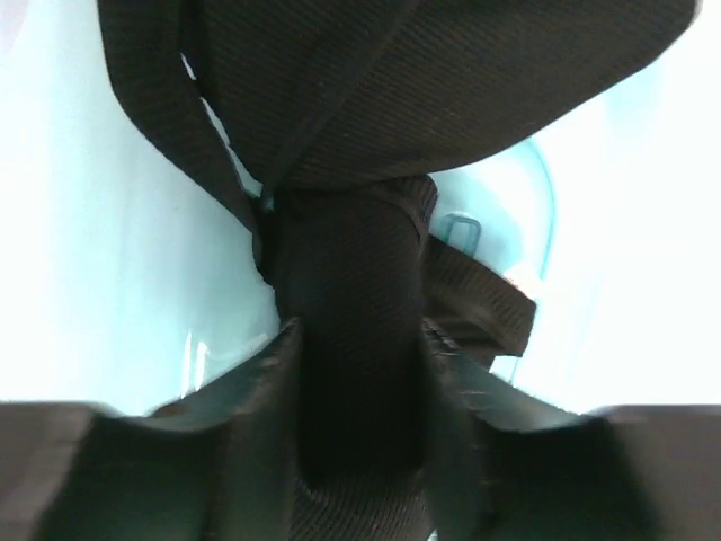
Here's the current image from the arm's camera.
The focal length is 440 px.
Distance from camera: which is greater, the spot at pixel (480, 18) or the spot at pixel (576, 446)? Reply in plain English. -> I'd go with the spot at pixel (480, 18).
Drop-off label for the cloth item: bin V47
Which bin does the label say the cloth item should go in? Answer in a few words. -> Bin V47
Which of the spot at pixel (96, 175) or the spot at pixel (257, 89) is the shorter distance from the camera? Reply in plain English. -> Going with the spot at pixel (257, 89).
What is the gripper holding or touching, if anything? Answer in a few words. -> Dark ribbed fabric
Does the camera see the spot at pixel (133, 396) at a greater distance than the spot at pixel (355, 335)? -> Yes.
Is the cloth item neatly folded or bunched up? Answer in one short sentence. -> It is bunched up rather than neatly folded.
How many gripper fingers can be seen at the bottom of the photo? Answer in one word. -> Two
